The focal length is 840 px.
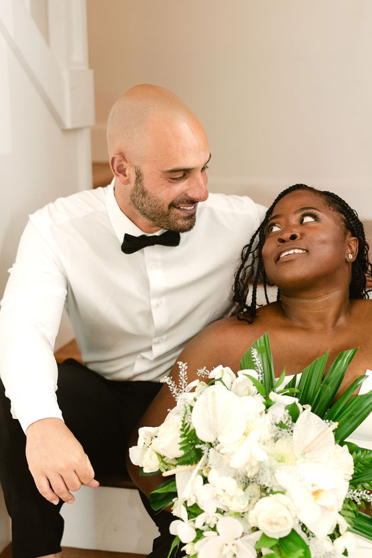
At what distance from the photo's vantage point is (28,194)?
2.41 metres

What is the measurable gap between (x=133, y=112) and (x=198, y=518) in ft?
3.53

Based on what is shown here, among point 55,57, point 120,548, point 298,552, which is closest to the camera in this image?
point 298,552

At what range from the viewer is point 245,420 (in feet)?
4.08

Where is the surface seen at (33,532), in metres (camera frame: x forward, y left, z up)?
(1.89, 0.35, -0.58)

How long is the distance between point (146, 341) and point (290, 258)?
49 cm

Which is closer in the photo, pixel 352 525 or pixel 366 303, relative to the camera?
pixel 352 525

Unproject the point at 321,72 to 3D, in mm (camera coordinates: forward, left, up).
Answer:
(3692, -588, 887)

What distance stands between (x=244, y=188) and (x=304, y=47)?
0.66 meters

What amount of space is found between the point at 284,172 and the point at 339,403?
2506 mm

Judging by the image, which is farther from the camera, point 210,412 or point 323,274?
point 323,274

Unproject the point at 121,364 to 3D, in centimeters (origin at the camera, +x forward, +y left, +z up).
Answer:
(217, 17, -22)

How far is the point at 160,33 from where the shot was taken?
12.7 feet

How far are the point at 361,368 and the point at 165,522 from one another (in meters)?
0.56

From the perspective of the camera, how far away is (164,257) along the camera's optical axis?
2.10 m

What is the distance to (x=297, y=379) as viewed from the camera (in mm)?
1676

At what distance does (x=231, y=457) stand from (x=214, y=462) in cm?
4

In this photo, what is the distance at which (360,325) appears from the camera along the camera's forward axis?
1.86m

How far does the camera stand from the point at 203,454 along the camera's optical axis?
4.30 ft

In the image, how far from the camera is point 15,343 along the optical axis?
5.98ft

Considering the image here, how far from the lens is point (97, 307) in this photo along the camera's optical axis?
2.10 m

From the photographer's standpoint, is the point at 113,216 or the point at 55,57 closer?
the point at 113,216

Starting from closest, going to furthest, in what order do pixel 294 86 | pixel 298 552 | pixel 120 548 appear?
pixel 298 552 → pixel 120 548 → pixel 294 86
